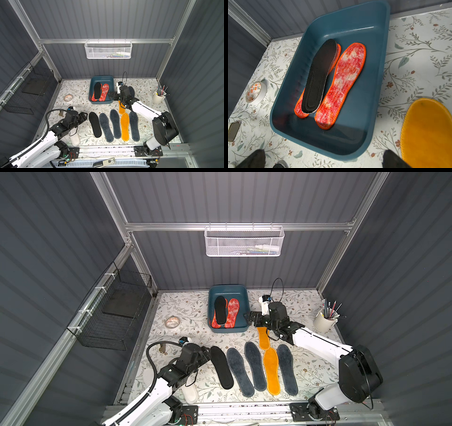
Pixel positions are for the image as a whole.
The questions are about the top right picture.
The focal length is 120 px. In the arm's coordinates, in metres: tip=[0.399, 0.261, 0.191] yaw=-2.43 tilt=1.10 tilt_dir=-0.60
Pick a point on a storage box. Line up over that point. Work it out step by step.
Storage box: pixel (344, 24)
Going straight down, the gripper lands at: (367, 166)
Offset right in the picture ~ 0.001 m
Offset up in the picture ~ 0.348 m
Picture right, in the arm's axes = (cos(yaw), sin(yaw)) = (cos(-2.43), sin(-2.43)) = (-0.757, -0.653)
Picture up, in the arm's axes = (-sin(yaw), cos(yaw)) = (0.653, -0.757)
Move = offset right * picture right + offset up * picture up = 0.001 * (-0.757, -0.653) + 0.348 * (0.653, -0.757) = (0.226, -0.264) m
New position = tip + move = (0.399, 0.261) + (0.226, -0.264) = (0.625, -0.003) m
Distance to move = sqrt(0.226**2 + (-0.264)**2) = 0.348 m
Already lined up (within 0.02 m)? 0.348 >= 0.02, so no
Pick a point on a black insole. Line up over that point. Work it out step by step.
Black insole: pixel (319, 75)
Going straight down, the gripper lands at: (367, 166)
Offset right in the picture ~ -0.093 m
Offset up in the picture ~ 0.209 m
Picture right, in the arm's axes = (cos(yaw), sin(yaw)) = (cos(-2.43), sin(-2.43)) = (-0.757, -0.653)
Picture up, in the arm's axes = (-sin(yaw), cos(yaw)) = (0.653, -0.757)
Move = offset right * picture right + offset up * picture up = -0.093 * (-0.757, -0.653) + 0.209 * (0.653, -0.757) = (0.207, -0.097) m
New position = tip + move = (0.399, 0.261) + (0.207, -0.097) = (0.606, 0.164) m
Distance to move = sqrt(0.207**2 + (-0.097)**2) = 0.229 m
Already lined up (within 0.02 m)? 0.229 >= 0.02, so no
